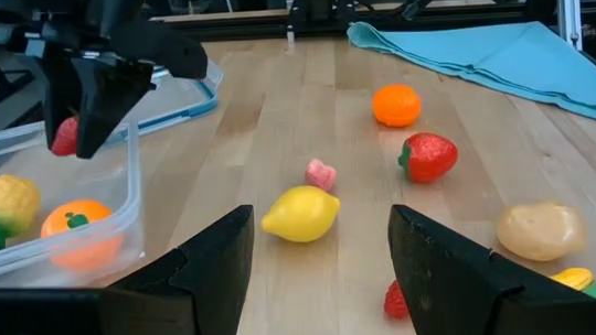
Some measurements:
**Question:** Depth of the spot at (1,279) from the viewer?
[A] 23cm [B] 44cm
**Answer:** A

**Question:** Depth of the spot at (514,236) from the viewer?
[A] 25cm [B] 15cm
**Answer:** A

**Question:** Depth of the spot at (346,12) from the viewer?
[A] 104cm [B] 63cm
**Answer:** B

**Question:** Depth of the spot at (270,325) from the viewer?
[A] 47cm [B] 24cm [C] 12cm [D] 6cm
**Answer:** B

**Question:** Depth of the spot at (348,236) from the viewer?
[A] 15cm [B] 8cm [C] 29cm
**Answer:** C

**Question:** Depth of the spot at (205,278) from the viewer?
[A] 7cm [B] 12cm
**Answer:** A

